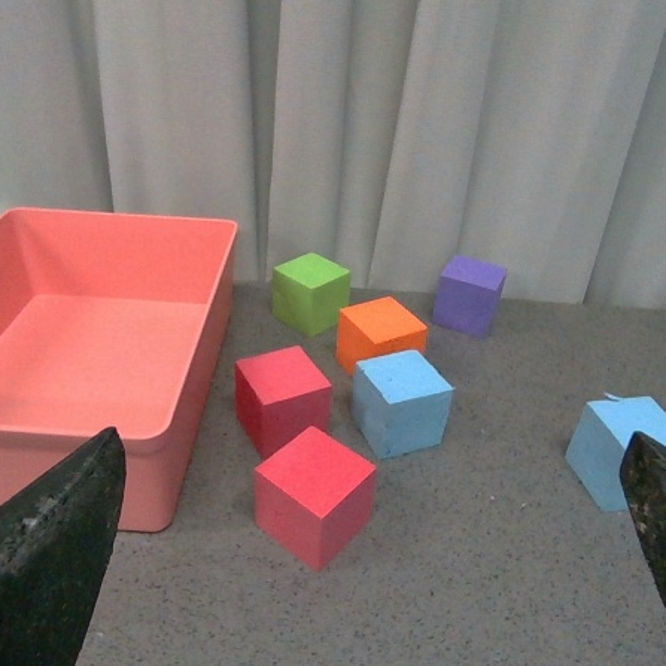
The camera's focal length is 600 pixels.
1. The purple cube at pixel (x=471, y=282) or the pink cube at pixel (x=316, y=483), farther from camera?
purple cube
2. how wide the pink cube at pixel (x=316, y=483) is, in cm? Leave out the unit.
8.3
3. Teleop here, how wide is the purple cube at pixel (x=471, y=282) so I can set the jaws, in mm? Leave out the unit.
64
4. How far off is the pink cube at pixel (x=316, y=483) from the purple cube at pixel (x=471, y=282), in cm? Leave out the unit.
33.3
